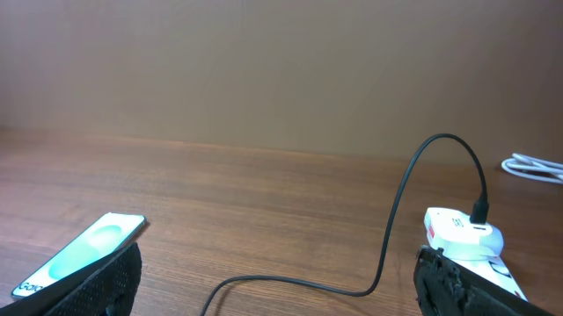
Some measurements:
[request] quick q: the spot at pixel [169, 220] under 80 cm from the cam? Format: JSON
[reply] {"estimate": true}
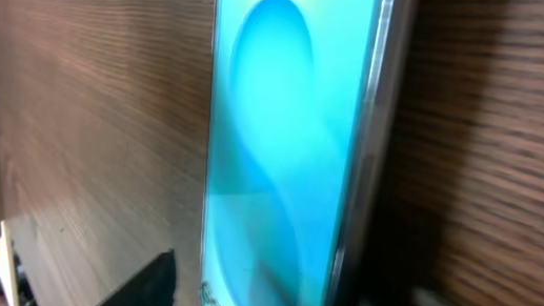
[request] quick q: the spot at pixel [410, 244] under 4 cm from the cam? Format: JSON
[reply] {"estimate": false}
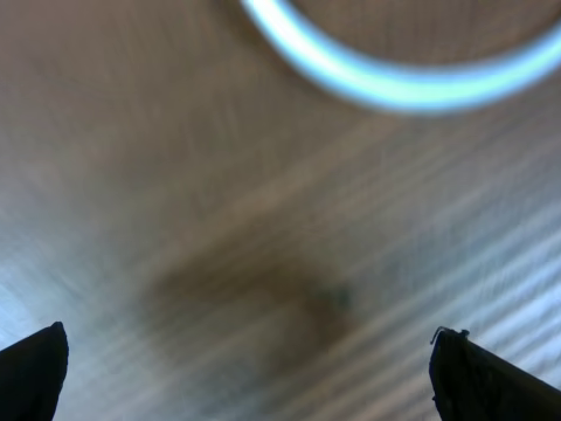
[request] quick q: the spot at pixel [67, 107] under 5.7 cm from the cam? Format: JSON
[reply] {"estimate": false}
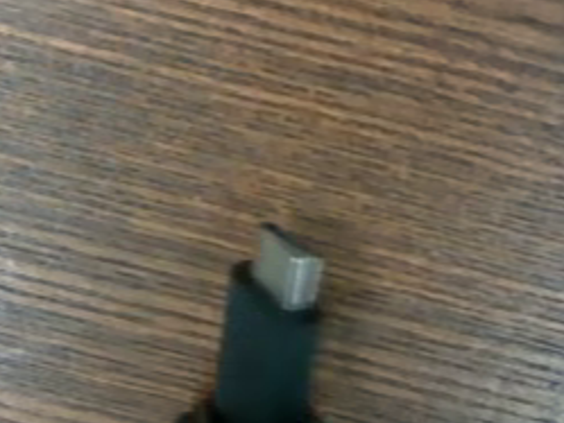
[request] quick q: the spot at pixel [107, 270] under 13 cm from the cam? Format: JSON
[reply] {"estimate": true}
